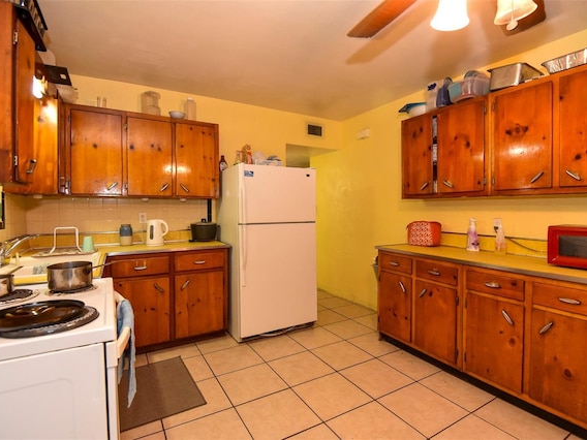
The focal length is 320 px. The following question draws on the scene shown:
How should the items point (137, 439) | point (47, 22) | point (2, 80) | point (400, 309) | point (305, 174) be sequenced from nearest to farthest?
1. point (2, 80)
2. point (137, 439)
3. point (47, 22)
4. point (400, 309)
5. point (305, 174)

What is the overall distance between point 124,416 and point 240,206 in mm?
1738

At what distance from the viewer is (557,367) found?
1750mm

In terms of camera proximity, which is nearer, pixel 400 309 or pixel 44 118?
pixel 44 118

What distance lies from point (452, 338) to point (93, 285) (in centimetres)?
240

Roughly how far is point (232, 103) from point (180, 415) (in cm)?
306

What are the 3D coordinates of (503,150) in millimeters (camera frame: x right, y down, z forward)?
(1545, -513, 2266)

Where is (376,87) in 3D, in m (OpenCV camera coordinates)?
(0.84, -1.34, 3.16)

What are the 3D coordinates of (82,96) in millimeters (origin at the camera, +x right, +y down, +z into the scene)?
(-1957, -1146, 2995)

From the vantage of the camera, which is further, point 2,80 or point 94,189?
point 94,189

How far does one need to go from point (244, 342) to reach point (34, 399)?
2116mm

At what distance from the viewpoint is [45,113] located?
2198 mm

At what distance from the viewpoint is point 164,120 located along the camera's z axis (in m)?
3.05

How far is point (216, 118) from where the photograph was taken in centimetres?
358

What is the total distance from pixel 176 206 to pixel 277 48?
6.33 feet

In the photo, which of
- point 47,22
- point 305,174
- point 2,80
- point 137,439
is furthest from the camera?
point 305,174

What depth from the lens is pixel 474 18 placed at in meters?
2.01

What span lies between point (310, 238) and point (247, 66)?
1.72 m

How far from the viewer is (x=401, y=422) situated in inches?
73.6

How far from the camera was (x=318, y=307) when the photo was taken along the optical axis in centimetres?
408

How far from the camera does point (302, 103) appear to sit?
3.69m

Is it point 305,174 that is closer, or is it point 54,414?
point 54,414

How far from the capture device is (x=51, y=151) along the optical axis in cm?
244
